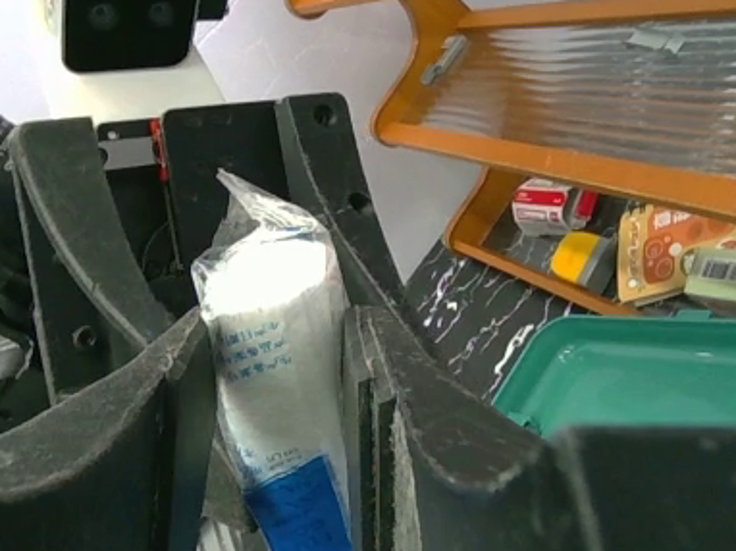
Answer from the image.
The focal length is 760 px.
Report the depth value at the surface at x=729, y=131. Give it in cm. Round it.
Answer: 40 centimetres
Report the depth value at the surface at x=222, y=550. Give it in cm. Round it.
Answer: 84 centimetres
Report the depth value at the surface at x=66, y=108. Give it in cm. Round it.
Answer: 23 centimetres
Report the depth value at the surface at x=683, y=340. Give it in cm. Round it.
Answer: 45 centimetres
